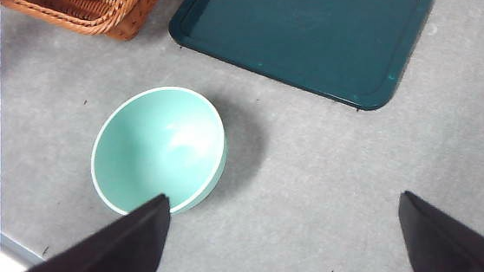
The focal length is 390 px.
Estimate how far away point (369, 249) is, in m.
0.33
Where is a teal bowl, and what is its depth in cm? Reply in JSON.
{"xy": [160, 148], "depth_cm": 39.9}
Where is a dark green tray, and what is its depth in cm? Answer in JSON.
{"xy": [304, 18], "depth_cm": 43.6}
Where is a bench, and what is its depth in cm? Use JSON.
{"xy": [347, 208], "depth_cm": 34.7}
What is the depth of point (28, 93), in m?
0.46
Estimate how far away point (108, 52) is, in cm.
46.8
